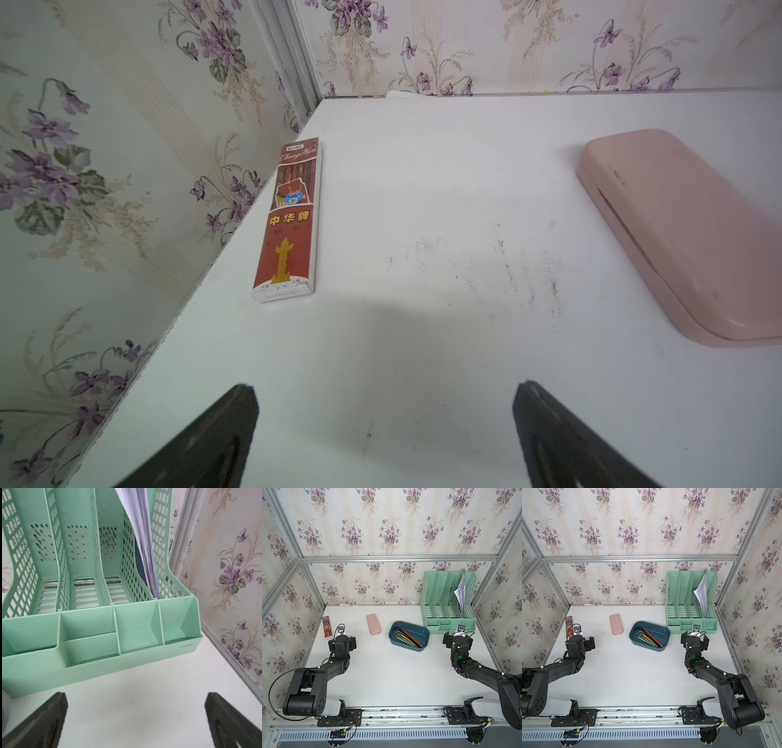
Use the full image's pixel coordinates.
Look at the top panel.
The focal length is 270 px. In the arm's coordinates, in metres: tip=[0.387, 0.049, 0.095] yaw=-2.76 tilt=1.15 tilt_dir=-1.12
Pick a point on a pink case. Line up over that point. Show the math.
Pink case: at (677, 236)
Going straight down, the gripper lands at: (409, 429)
Error right in the image ≈ 0.181 m
Error up in the image ≈ 0.090 m
Image right, in the arm's axes = (cos(yaw), sin(yaw)) = (cos(-2.76), sin(-2.76)) = (-0.928, -0.372)
Image up, in the arm's axes = (-sin(yaw), cos(yaw)) = (0.372, -0.928)
Move = error right * image right + error up * image up = 0.181 * (-0.928, -0.372) + 0.090 * (0.372, -0.928) = (-0.134, -0.151) m
New position = tip + move = (0.387, 0.049) + (-0.134, -0.151) = (0.253, -0.102) m
Distance to move = sqrt((-0.134)^2 + (-0.151)^2) = 0.202 m
Lined up to begin with (within 0.02 m)? 0.202 >= 0.02, so no
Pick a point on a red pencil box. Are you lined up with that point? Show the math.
Red pencil box: at (292, 219)
Going straight down, the gripper lands at: (409, 429)
Error right in the image ≈ -0.100 m
Error up in the image ≈ 0.157 m
Image right, in the arm's axes = (cos(yaw), sin(yaw)) = (cos(-2.76), sin(-2.76)) = (-0.928, -0.372)
Image up, in the arm's axes = (-sin(yaw), cos(yaw)) = (0.372, -0.928)
Move = error right * image right + error up * image up = -0.100 * (-0.928, -0.372) + 0.157 * (0.372, -0.928) = (0.151, -0.108) m
New position = tip + move = (0.387, 0.049) + (0.151, -0.108) = (0.538, -0.059) m
Distance to move = sqrt(0.151^2 + (-0.108)^2) = 0.186 m
Lined up (within 0.02 m)? 0.186 >= 0.02, so no
